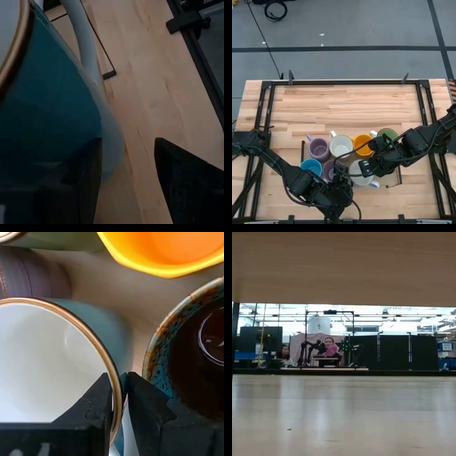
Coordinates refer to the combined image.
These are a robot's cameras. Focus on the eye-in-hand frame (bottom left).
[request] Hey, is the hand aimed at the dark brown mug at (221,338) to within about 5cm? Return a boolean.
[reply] False
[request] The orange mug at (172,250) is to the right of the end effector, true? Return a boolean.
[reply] True
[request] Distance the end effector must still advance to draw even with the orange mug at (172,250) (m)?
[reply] 0.10m
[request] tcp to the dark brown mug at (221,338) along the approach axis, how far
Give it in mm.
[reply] 68mm
